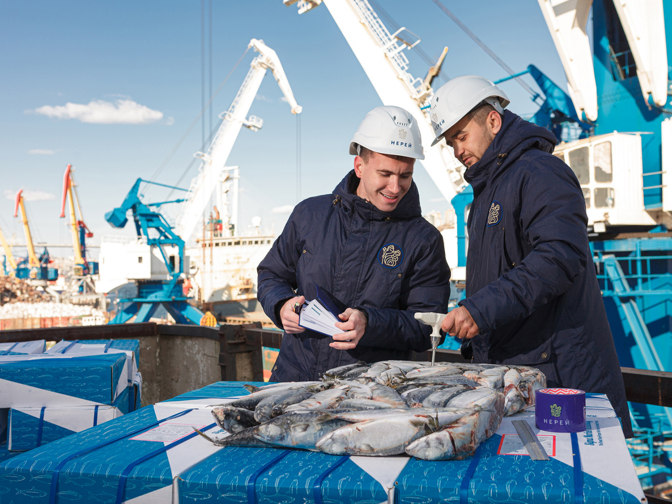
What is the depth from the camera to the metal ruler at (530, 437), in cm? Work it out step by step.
Edges: (517, 419), (541, 460)
True span parallel to the image plane ~ 10.6 cm
Apparent span = sqrt((541 - 517)**2 + (460 - 419)**2) = 48 px
Focal length ~ 520 px
Depth = focal length * true span / apparent span = 520 * 10.6 / 48 = 114.8 cm
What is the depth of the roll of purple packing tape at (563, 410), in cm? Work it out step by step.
Edges: (535, 410), (585, 410)
True span parallel to the image plane ~ 12.2 cm
Apparent span = 585 - 535 = 50 px
Depth = focal length * true span / apparent span = 520 * 12.2 / 50 = 126.9 cm
